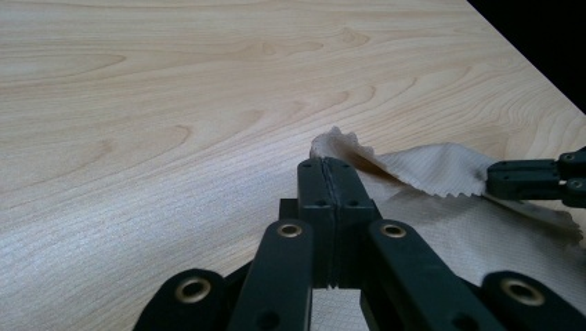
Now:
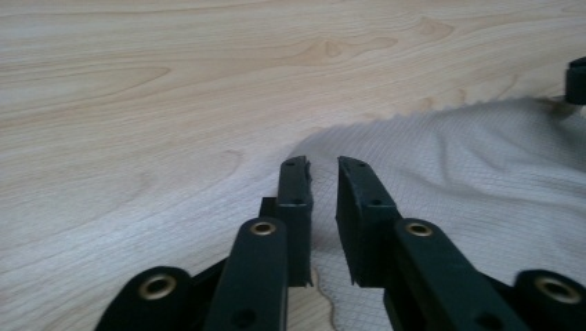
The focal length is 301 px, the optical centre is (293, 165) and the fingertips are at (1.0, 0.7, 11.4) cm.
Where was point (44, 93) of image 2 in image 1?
[5, 70]
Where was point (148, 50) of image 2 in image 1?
[104, 40]
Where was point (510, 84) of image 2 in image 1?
[410, 84]
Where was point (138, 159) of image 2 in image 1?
[100, 129]
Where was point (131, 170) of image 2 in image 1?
[94, 138]
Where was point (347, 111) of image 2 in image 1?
[279, 98]
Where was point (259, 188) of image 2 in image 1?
[206, 154]
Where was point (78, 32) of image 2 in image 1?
[34, 19]
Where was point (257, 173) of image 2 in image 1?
[204, 143]
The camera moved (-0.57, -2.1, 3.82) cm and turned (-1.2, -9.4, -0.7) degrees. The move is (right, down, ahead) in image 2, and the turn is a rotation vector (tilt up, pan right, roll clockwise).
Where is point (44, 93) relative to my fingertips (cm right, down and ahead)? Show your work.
Match in image 1: (5, 70)
Lens distortion: small
Without the rotation = (5, 70) rotated by (1.2, 9.4, 0.7) degrees = (87, 73)
Disparity in x = 87 - 44 = 43 px
Pixels from centre = 87 - 293 = -206 px
Depth = (focal length × move right - pixels from centre × move ahead) / disparity = (301 × (-0.57) - (-206) × 3.82) / 43 = (-171.57 - (-786.92)) / 43 = 615.35 / 43 = 14.3 cm
Right of the camera = (x - centre x) × depth / focal length = (44 - 293) × 14.3 / 301 = -11.8 cm
Down from the camera = (y - centre y) × depth / focal length = (93 - 165) × 14.3 / 301 = -3.4 cm
From the fingertips = (right, down, depth) - fingertips = (-11.8, -3.4, 14.3) - (1.0, 0.7, 11.4) = (-12.8, -4.1, 2.9) cm
Between the fingers? no
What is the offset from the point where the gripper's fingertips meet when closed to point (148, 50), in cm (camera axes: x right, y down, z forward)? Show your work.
Match in image 1: (104, 40)
Lens distortion: small
Without the rotation = (104, 40) rotated by (1.2, 9.4, 0.7) degrees = (167, 41)
Disparity in x = 167 - 148 = 19 px
Pixels from centre = 167 - 293 = -126 px
Depth = (focal length × move right - pixels from centre × move ahead) / disparity = (301 × (-0.57) - (-126) × 3.82) / 19 = (-171.57 - (-481.32)) / 19 = 309.75 / 19 = 16.3 cm
Right of the camera = (x - centre x) × depth / focal length = (148 - 293) × 16.3 / 301 = -7.9 cm
Down from the camera = (y - centre y) × depth / focal length = (50 - 165) × 16.3 / 301 = -6.2 cm
From the fingertips = (right, down, depth) - fingertips = (-7.9, -6.2, 16.3) - (1.0, 0.7, 11.4) = (-8.9, -6.9, 4.9) cm
Between the fingers? no
